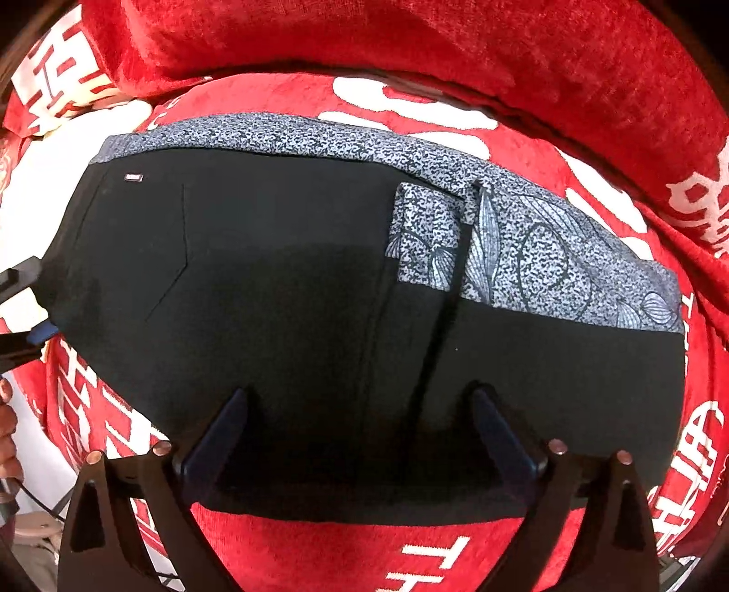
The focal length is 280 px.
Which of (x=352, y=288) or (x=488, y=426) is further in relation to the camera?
(x=352, y=288)

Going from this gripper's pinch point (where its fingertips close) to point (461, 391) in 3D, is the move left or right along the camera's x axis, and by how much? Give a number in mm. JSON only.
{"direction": "right", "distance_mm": 41}

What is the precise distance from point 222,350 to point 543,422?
0.153 meters

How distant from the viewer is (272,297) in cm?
12.2

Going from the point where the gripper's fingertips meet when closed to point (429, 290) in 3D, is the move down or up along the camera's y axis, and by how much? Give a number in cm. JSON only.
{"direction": "up", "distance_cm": 4.5}

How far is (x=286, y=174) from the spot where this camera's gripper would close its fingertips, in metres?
0.114

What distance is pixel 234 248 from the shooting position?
0.129 metres

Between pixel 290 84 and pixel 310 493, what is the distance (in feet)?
0.950

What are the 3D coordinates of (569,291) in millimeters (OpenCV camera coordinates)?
(98, -9, 104)

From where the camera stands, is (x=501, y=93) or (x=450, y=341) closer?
(x=450, y=341)

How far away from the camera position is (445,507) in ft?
0.339

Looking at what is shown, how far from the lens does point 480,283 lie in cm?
11.0

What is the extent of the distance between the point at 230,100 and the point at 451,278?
240 mm

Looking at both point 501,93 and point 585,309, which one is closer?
point 585,309

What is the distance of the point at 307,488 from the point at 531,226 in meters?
0.155

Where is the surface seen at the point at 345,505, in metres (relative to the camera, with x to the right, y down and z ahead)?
(-0.006, 0.090, 0.106)

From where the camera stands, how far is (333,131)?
12.9 cm

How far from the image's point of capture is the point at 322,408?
0.111m

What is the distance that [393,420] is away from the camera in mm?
107

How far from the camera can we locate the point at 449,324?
111 mm

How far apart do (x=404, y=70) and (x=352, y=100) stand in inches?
2.23

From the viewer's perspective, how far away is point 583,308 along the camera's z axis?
104 millimetres

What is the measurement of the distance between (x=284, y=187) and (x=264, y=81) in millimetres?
159

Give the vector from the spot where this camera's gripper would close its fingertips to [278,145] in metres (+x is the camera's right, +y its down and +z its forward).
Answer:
(-0.046, -0.128, 0.003)

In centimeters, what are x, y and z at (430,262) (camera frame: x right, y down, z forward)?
(3.1, -2.0, 11.7)
